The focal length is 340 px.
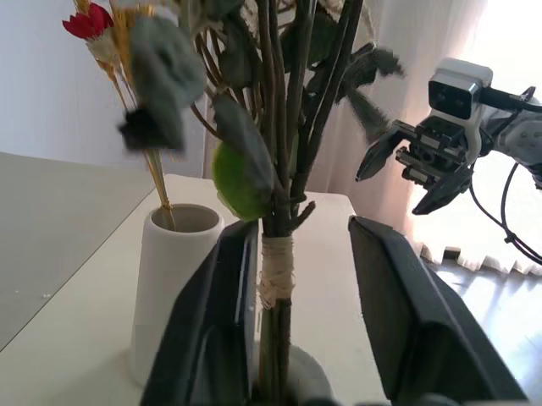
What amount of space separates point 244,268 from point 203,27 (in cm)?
5.8

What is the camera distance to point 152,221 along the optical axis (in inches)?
9.22

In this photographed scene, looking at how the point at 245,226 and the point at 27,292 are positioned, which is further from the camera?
the point at 27,292

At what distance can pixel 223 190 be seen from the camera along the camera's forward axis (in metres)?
0.10

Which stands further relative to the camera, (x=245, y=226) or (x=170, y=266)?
(x=170, y=266)

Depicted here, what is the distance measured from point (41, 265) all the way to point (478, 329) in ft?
1.50

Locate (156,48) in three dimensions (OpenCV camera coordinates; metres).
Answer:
(-0.024, -0.032, 0.069)

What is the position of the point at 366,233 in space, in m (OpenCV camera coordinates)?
(0.025, 0.007, 0.087)

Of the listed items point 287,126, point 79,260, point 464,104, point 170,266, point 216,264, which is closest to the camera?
point 216,264

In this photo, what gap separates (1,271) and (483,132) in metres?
0.55

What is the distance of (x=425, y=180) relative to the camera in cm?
32.1

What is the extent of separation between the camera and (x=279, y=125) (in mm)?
93

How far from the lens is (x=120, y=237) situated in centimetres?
47.4

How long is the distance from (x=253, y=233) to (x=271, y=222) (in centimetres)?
1.7

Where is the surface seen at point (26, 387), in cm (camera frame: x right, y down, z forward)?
(-18.8, 14.1, 25.3)

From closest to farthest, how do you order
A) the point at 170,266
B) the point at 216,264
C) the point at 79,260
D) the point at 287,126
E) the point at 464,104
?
1. the point at 216,264
2. the point at 287,126
3. the point at 170,266
4. the point at 464,104
5. the point at 79,260

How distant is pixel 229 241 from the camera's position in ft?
0.26

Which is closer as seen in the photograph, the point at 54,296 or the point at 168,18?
the point at 168,18

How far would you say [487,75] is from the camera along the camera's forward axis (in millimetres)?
289

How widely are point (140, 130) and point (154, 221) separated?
0.18 m

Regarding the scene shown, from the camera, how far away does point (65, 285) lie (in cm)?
36.6

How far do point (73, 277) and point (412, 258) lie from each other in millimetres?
407

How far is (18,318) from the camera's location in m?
0.32
